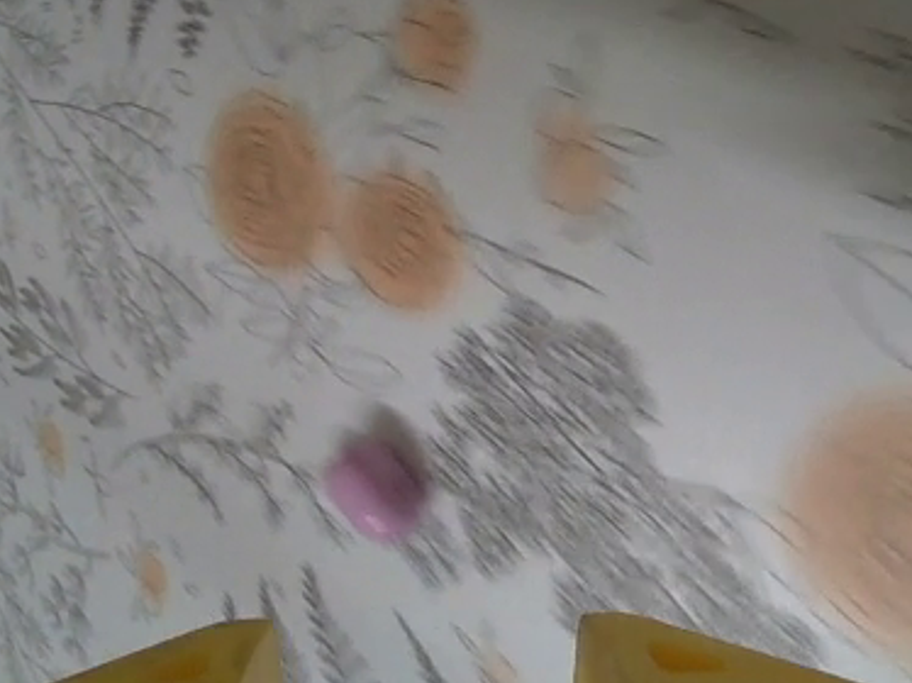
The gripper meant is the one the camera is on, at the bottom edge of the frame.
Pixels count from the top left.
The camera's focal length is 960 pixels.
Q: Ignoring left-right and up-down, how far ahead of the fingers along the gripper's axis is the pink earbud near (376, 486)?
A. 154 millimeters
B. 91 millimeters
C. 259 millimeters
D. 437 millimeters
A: B. 91 millimeters
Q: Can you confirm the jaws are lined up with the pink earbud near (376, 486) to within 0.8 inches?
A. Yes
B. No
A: B. No
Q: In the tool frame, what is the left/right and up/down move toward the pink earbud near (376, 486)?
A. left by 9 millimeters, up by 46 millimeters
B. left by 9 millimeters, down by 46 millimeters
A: B. left by 9 millimeters, down by 46 millimeters
